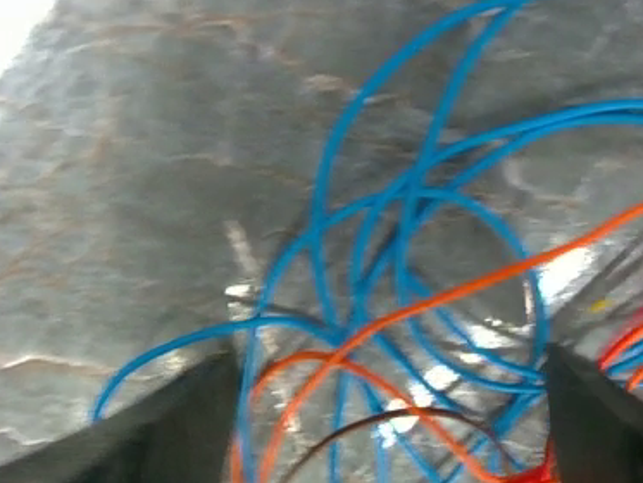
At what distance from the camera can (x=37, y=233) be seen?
13.6 cm

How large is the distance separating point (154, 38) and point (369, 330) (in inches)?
2.86

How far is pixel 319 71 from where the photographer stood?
0.410 feet

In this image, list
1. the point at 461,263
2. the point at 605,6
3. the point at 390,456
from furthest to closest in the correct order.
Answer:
1. the point at 390,456
2. the point at 461,263
3. the point at 605,6

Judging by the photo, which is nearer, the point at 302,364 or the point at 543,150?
the point at 543,150

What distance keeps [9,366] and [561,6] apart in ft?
0.437

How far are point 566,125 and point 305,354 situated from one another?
0.241ft

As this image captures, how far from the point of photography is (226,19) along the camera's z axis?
0.120m

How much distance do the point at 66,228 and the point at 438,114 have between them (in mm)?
74

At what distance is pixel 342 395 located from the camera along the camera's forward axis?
15.8cm

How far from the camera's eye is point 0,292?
0.142m

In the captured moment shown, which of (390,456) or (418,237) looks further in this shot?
(390,456)

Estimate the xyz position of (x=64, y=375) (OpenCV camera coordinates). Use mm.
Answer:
(-55, 29, 151)

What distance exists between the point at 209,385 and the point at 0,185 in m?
0.054

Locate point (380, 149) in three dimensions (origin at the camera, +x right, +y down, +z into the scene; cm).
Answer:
(1.2, -1.8, 13.2)

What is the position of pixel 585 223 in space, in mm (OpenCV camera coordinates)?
(57, -4, 141)

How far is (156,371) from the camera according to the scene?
0.499ft

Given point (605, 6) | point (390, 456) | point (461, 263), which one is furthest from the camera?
point (390, 456)

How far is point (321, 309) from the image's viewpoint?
0.147 m

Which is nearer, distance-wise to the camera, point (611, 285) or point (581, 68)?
point (581, 68)

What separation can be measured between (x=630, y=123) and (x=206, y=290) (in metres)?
0.093

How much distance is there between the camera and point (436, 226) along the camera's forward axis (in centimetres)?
13.9

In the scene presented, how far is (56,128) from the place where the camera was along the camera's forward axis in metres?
0.127
